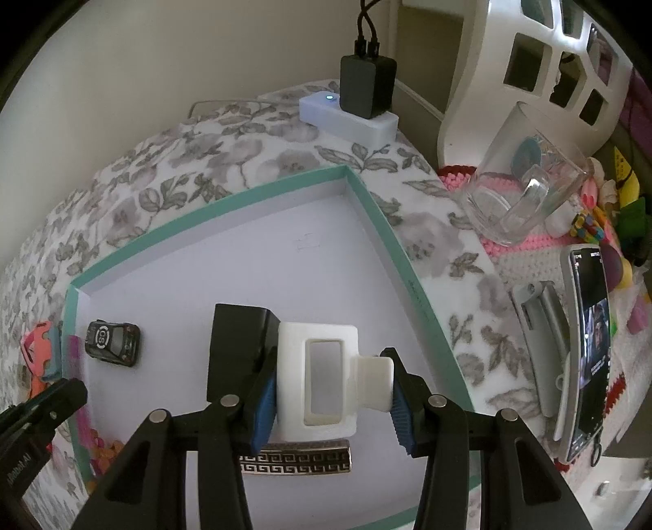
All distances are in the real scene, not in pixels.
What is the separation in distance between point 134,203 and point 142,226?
56 millimetres

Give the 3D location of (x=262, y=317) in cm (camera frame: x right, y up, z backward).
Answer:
(-3.2, -1.4, -11.5)

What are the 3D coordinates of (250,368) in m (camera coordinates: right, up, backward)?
(-0.037, -0.037, -0.107)

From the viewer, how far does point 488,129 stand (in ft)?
0.607

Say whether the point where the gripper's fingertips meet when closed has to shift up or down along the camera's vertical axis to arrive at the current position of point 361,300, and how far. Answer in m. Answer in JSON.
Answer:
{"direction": "up", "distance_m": 0.028}

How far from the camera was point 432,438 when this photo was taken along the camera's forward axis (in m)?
0.063

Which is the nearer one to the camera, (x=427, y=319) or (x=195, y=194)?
(x=427, y=319)

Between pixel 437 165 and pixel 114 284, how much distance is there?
353 millimetres

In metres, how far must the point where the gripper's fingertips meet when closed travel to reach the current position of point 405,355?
0.048

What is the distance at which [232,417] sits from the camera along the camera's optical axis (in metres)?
0.069

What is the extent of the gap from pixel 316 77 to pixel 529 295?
0.459 metres

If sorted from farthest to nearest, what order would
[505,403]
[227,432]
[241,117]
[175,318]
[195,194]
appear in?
[241,117]
[195,194]
[175,318]
[505,403]
[227,432]

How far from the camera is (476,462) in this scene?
3.82 inches

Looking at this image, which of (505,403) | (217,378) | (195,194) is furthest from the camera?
(195,194)

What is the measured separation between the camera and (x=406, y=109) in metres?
0.312

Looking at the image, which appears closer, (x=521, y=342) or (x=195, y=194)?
(x=521, y=342)

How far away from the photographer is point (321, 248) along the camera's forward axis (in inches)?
6.97

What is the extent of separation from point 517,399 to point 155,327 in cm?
27.0

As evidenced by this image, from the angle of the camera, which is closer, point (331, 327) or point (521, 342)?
point (331, 327)

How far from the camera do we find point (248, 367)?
10.7cm

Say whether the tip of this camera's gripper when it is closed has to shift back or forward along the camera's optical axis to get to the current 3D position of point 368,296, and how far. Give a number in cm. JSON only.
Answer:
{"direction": "forward", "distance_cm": 3.2}

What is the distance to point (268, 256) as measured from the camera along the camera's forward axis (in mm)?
176

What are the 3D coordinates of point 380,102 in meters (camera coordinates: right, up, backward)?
(0.050, 0.181, -0.195)

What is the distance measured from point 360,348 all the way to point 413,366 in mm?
35

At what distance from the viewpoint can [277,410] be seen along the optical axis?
9.3 centimetres

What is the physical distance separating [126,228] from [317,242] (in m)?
0.218

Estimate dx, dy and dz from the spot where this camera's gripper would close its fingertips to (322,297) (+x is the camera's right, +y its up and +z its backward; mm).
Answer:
(-6, 30, -33)
